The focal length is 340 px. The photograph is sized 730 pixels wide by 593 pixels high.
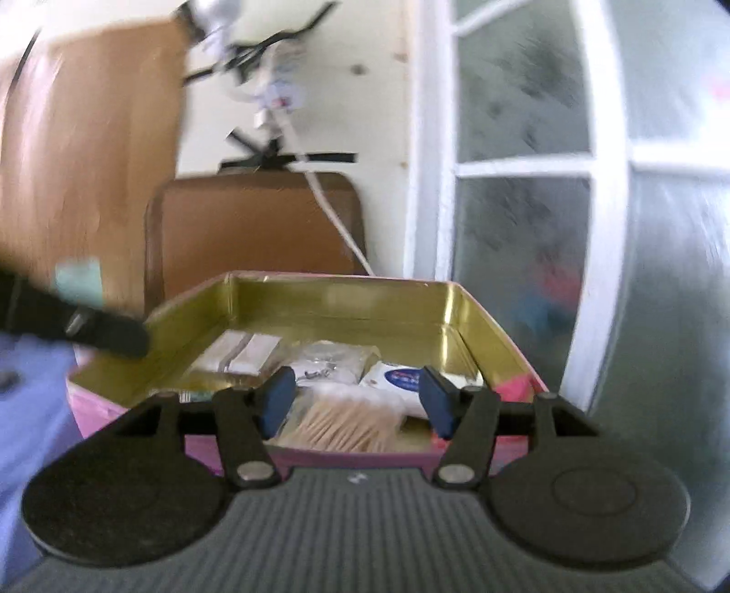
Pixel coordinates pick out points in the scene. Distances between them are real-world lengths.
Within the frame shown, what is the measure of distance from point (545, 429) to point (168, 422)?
0.300 feet

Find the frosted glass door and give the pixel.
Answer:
(520, 183)

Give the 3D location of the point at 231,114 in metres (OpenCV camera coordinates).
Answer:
(-0.203, -0.292, 0.479)

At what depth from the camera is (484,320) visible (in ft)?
0.994

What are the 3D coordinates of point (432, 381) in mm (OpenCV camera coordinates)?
(28, 32, 116)

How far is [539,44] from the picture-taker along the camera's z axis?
29.9 centimetres

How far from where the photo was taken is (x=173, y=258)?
1.556 ft

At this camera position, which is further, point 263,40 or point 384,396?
point 263,40

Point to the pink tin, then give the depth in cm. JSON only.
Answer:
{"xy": [320, 292], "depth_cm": 42.3}

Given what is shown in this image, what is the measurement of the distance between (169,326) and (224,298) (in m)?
0.123

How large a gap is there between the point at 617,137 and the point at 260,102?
455 mm

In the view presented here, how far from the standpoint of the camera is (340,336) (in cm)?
39.8

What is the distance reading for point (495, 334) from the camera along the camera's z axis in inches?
10.59

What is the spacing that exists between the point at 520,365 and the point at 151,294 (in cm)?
51.8

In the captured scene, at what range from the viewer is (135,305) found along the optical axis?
0.492 meters

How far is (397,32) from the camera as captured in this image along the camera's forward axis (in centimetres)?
52.0

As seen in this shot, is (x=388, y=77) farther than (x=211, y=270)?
Yes

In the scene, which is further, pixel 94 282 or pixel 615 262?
pixel 94 282

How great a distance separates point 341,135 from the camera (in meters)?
0.547
